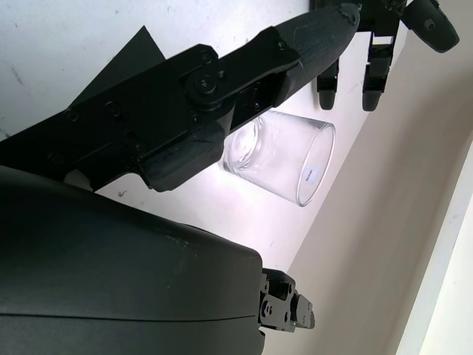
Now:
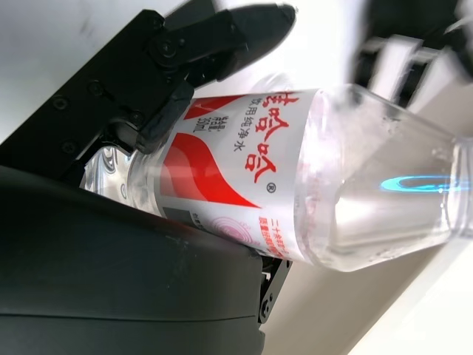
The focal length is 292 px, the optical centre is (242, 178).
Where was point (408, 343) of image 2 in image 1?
[447, 337]
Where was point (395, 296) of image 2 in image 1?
[416, 291]
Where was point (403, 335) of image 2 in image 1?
[440, 329]
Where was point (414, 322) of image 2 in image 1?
[445, 311]
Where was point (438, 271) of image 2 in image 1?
[447, 250]
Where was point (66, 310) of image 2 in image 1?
on the gripper
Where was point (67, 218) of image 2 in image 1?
on the gripper
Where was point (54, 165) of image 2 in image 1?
on the gripper
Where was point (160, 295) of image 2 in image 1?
on the gripper
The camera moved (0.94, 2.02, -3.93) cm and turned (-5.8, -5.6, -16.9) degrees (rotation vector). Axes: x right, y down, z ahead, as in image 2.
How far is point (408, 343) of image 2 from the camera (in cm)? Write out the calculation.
Match in image 1: (447, 337)
Lens distortion: small
Without the rotation = (447, 337) rotated by (5.8, 5.6, 16.9) degrees = (425, 366)
Parallax in y = 366 - 343 = 23 px
Pixels from centre = 366 - 178 = 188 px
Depth = (focal length · move down - pixels from centre · move ahead) / parallax = (292 · 2.02 - 188 · (-3.93)) / 23 = (589.84 - (-738.84)) / 23 = 1328.68 / 23 = 57.8 cm
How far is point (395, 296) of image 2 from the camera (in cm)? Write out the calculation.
Match in image 1: (416, 291)
Lens distortion: small
Without the rotation = (416, 291) rotated by (5.8, 5.6, 16.9) degrees = (410, 314)
Parallax in y = 314 - 296 = 18 px
Pixels from centre = 314 - 178 = 136 px
Depth = (focal length · move down - pixels from centre · move ahead) / parallax = (292 · 2.02 - 136 · (-3.93)) / 18 = (589.84 - (-534.48)) / 18 = 1124.32 / 18 = 62.5 cm
